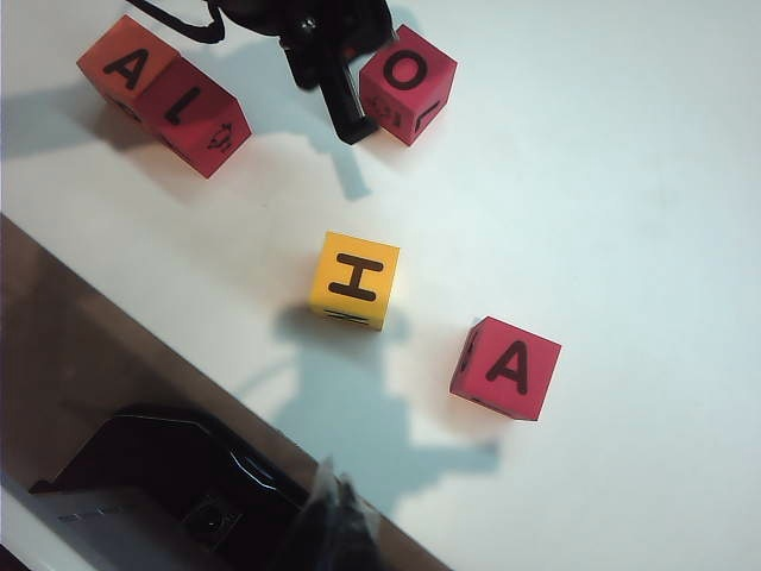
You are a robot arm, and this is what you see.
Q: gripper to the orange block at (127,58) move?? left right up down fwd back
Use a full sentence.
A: The TCP reaches the orange block at (127,58) after a tool-frame translation of 0.182 m to the left, 0.016 m up and 0.344 m forward.
